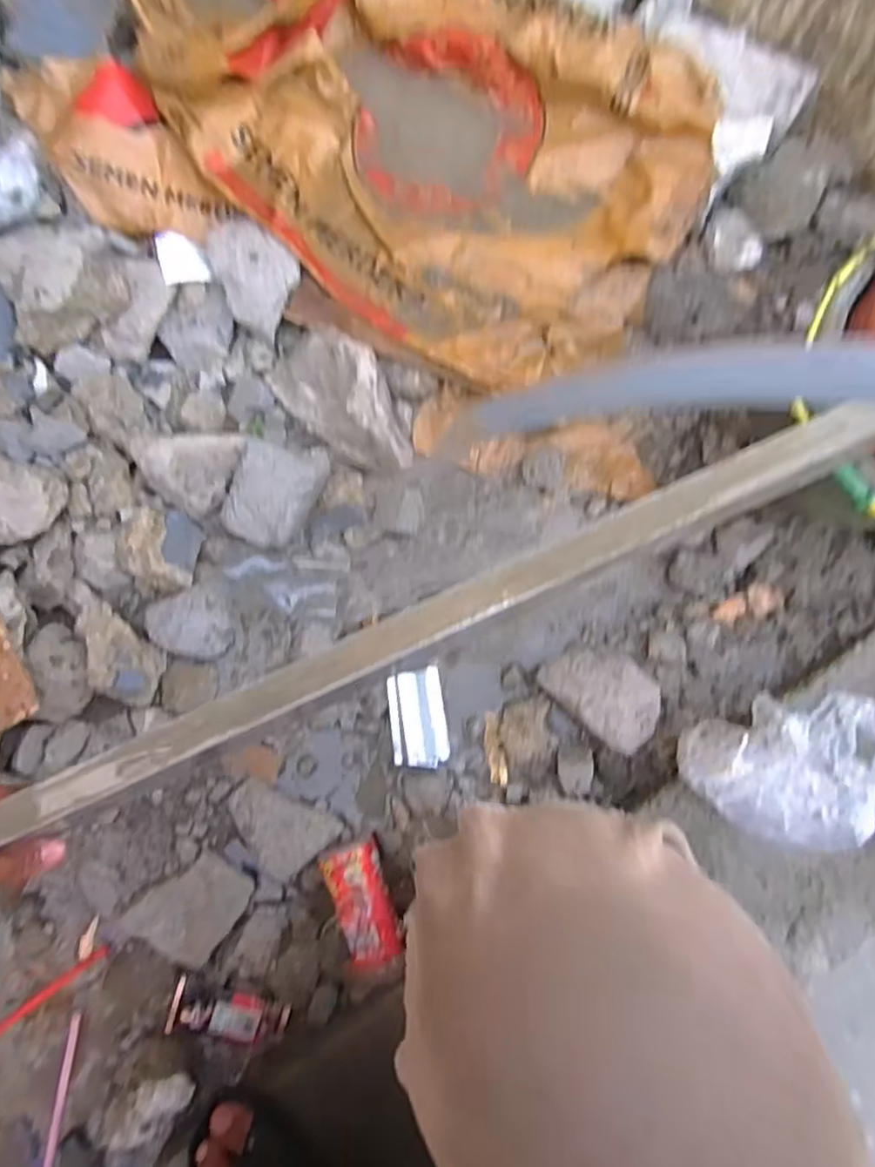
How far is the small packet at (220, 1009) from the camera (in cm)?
64.9
